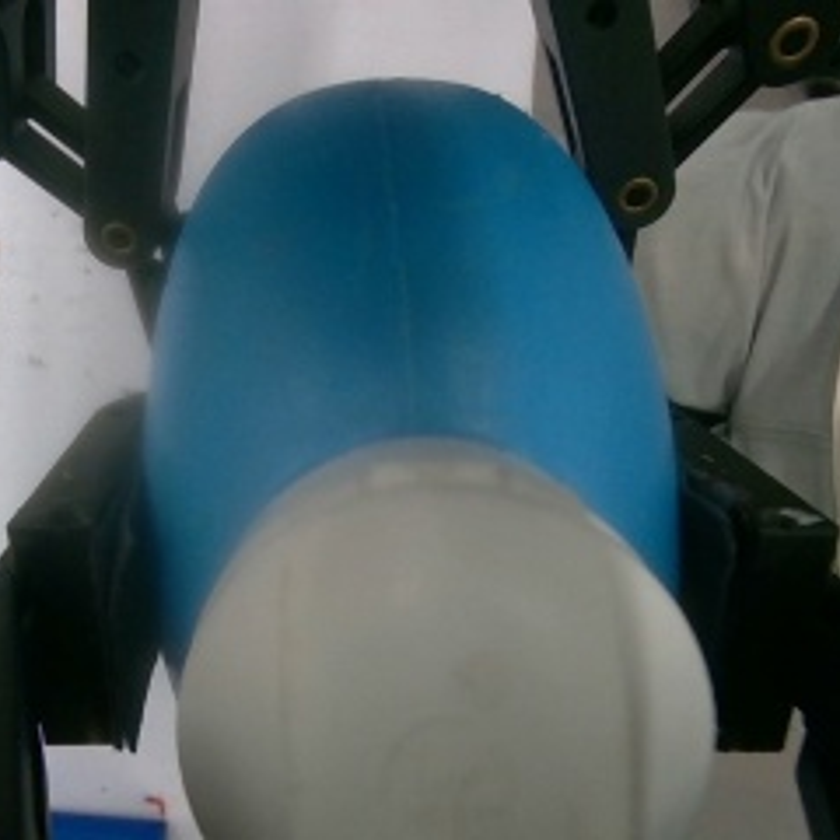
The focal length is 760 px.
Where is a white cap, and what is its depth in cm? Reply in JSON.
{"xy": [449, 677], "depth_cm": 5.2}
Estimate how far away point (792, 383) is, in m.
0.443
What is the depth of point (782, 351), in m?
0.443
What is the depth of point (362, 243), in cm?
6.8
